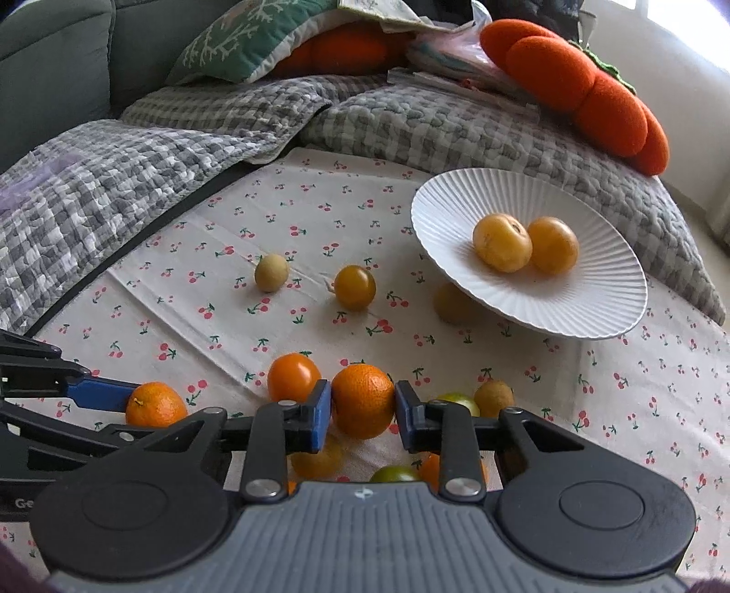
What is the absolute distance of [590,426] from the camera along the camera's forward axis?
177 millimetres

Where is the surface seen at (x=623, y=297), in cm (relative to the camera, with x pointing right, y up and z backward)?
(20.5, 1.0, -20.8)

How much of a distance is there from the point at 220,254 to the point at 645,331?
394 millimetres

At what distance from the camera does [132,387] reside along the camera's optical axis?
6.22 inches

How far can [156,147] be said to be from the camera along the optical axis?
0.304 meters

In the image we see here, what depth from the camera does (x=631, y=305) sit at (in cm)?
19.6

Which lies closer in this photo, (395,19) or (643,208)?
(643,208)

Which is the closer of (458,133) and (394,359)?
(394,359)

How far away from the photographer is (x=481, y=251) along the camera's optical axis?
9.68 inches

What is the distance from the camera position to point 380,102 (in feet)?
1.214

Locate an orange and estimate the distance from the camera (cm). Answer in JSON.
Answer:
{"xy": [363, 399], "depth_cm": 13.5}

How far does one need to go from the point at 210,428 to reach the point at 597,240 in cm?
33.2

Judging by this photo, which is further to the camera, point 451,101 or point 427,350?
point 451,101

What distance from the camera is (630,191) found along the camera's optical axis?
286 millimetres

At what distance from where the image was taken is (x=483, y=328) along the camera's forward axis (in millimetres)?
229

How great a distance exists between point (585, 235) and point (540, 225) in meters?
0.071

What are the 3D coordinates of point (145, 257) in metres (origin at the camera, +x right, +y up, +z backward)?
(-0.203, 0.049, -0.268)

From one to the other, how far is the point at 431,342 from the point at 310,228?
154mm
